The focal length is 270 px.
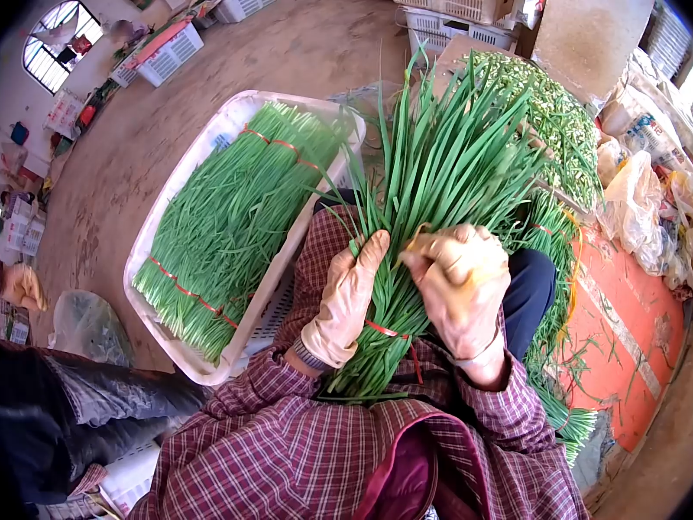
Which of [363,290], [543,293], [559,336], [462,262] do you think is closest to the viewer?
[462,262]

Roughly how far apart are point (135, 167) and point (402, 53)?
1.790m

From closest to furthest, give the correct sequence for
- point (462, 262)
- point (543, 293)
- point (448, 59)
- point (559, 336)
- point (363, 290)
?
point (462, 262)
point (363, 290)
point (543, 293)
point (448, 59)
point (559, 336)

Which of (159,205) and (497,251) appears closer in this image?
(497,251)

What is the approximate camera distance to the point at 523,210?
63.7 cm

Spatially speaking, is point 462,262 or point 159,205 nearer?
point 462,262

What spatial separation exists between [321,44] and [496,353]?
1678mm

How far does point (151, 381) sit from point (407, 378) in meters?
0.679

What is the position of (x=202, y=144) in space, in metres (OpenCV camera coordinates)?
(-0.422, -0.337, 0.641)

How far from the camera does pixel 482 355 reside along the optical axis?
219mm

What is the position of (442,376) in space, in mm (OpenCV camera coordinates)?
(141, 172, 349)

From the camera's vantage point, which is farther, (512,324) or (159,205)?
(159,205)

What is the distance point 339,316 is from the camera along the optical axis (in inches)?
9.90

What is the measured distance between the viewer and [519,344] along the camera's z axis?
34.8 centimetres

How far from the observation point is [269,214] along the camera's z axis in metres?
0.519

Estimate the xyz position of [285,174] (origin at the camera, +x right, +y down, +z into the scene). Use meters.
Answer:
(-0.138, -0.191, 0.566)

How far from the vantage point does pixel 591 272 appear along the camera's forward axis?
2.083 ft

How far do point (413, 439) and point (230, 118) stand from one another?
0.874m

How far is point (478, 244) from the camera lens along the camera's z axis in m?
0.193

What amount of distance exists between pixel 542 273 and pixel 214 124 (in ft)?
2.886

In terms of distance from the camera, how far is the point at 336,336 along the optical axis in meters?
0.249

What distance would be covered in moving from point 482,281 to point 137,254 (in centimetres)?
79.8

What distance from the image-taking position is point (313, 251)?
0.435 meters
